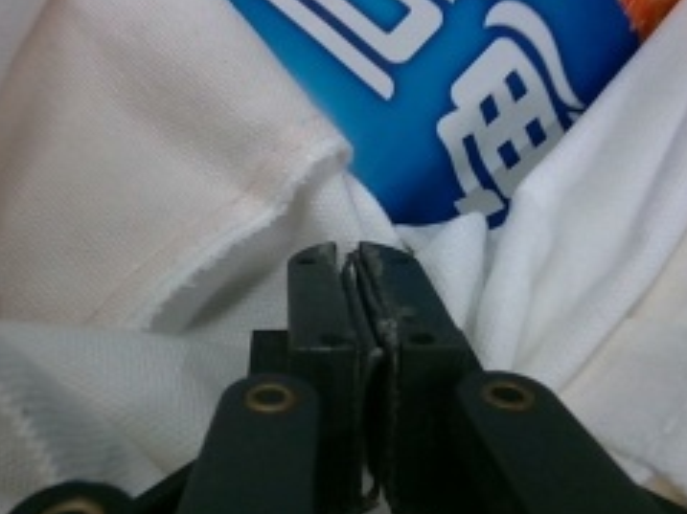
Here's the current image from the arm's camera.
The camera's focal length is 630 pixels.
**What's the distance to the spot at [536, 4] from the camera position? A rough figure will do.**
It's roughly 5 inches from the lens.

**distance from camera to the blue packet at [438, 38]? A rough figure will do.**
It's about 5 inches away.

